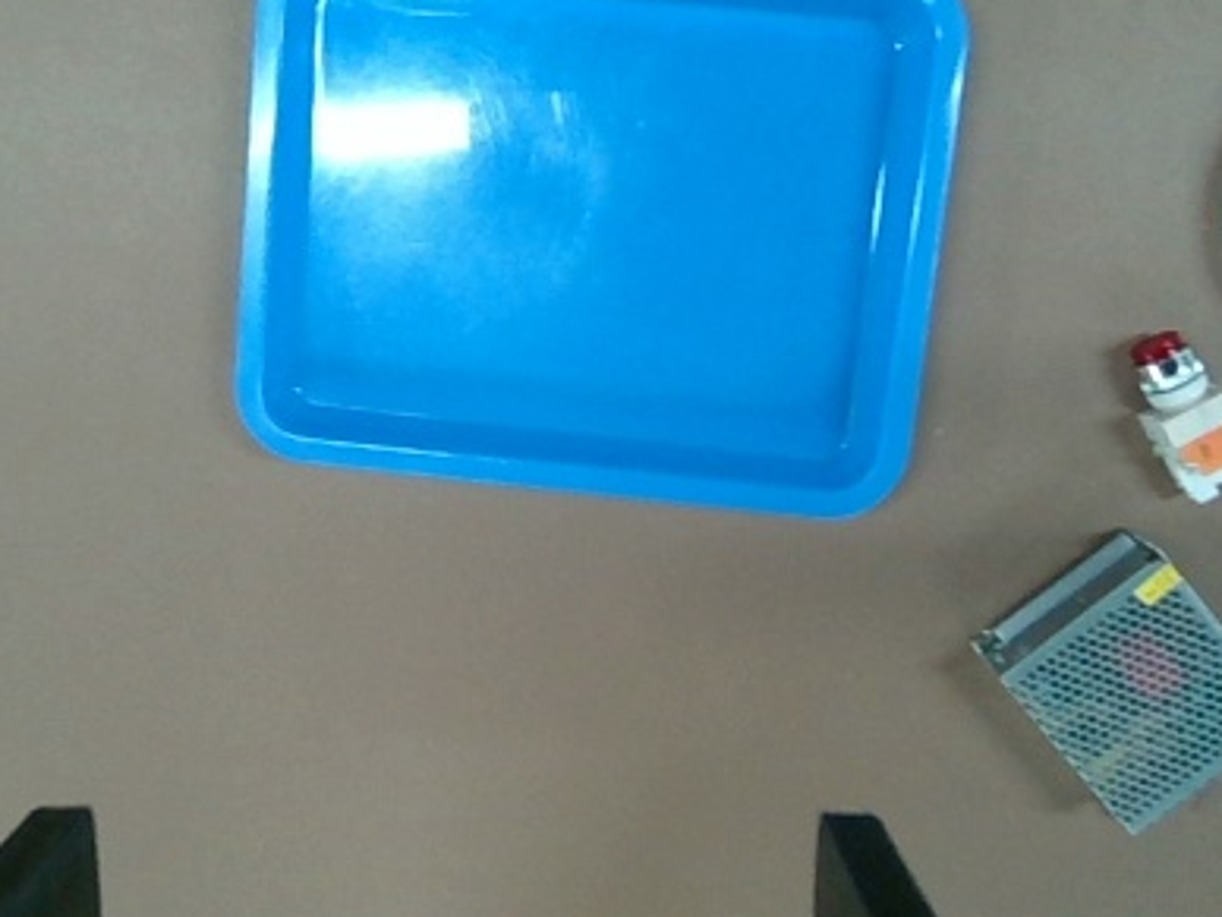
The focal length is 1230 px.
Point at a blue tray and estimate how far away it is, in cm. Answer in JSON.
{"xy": [596, 209], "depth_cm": 60.8}
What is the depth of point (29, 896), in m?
0.131
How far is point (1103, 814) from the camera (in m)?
0.644
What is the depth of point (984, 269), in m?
0.603
